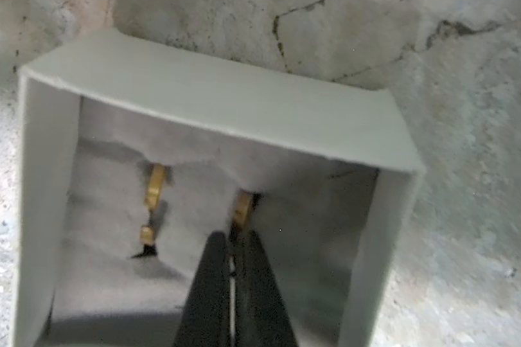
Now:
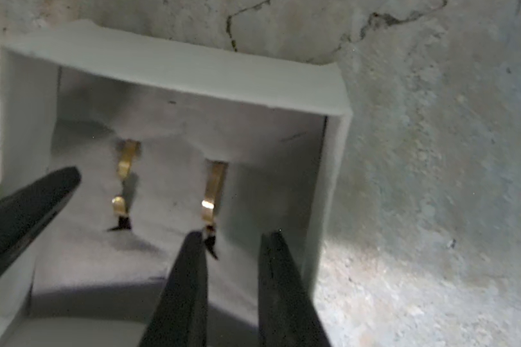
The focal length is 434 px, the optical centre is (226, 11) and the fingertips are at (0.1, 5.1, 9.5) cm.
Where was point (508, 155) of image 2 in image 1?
out of view
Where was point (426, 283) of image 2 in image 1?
[479, 311]
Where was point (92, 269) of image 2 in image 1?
[115, 297]
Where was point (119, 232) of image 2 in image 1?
[144, 259]
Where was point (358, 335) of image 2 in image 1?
out of view
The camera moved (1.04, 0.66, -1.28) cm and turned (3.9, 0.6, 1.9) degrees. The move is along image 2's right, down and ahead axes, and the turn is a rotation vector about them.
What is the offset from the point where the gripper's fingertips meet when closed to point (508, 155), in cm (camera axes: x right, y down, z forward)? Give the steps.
Match in image 1: out of view, so can't triangulate
Depth by eye ~ 10.8 cm
Right of the camera ~ 7.0 cm
Down from the camera ~ 3.3 cm
From the fingertips = (right, down, depth) - fingertips = (7.0, 3.3, 10.8) - (0.1, 5.1, 9.5) = (6.9, -1.8, 1.3) cm
Would closing now pinch that exact spot? no
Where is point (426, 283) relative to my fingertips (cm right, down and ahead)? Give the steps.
Match in image 1: (479, 311)
Lens distortion: small
Without the rotation = (479, 311) rotated by (-3.9, -0.6, -1.9) degrees = (496, 346)
Disparity in x = 496 - 426 = 70 px
Pixels from centre = 496 - 226 = 270 px
Depth = (focal length * move right - pixels from centre * move ahead) / disparity = (434 * 1.04 - 270 * (-1.28)) / 70 = (451.36 - (-345.6)) / 70 = 796.96 / 70 = 11.4 cm
Right of the camera ~ 5.2 cm
Down from the camera ~ 6.7 cm
From the fingertips = (right, down, depth) - fingertips = (5.2, 6.7, 11.4) - (0.1, 5.1, 9.5) = (5.1, 1.6, 1.9) cm
Would closing now pinch that exact spot? no
